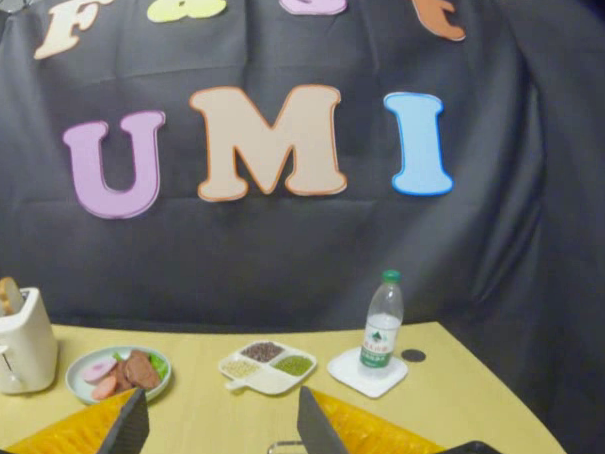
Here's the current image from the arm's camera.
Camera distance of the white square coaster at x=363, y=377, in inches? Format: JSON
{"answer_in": 20.6}
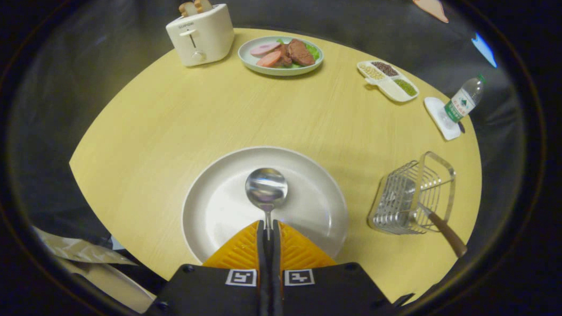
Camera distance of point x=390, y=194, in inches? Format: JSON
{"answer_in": 8.1}
